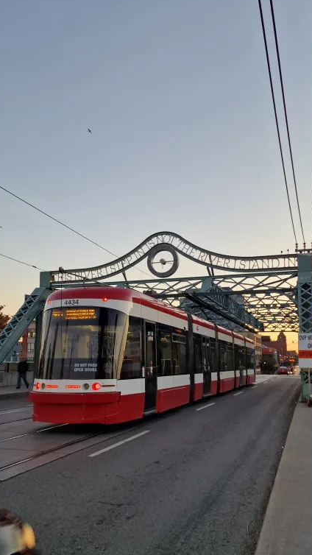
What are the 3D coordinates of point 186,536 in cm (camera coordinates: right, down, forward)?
(33, 279, 482)

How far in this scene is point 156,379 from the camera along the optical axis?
13322mm

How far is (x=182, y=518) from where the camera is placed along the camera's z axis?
210 inches

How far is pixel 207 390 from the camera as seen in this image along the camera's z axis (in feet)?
64.5

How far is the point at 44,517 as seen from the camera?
17.1ft

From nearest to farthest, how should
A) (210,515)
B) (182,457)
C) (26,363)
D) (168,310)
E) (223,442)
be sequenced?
1. (210,515)
2. (182,457)
3. (223,442)
4. (168,310)
5. (26,363)

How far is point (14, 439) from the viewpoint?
33.9ft

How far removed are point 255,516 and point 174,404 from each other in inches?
375

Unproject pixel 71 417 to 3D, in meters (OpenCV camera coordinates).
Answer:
(-1.97, 3.25, 10.47)

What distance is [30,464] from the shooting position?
7.87 metres

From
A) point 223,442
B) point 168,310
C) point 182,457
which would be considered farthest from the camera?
point 168,310

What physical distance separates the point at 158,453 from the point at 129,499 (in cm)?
301

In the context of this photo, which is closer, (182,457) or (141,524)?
(141,524)

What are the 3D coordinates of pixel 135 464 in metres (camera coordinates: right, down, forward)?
(-0.37, 3.31, 7.99)

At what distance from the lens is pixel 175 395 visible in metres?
15.1

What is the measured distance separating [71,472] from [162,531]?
2852 millimetres

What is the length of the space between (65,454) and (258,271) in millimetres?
20194

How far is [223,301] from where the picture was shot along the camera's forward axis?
3181 cm

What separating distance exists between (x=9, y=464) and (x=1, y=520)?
227 inches

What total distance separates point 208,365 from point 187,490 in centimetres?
1359

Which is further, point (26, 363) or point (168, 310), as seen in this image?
point (26, 363)

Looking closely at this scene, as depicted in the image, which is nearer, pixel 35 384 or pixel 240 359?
pixel 35 384

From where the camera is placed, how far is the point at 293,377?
54508mm
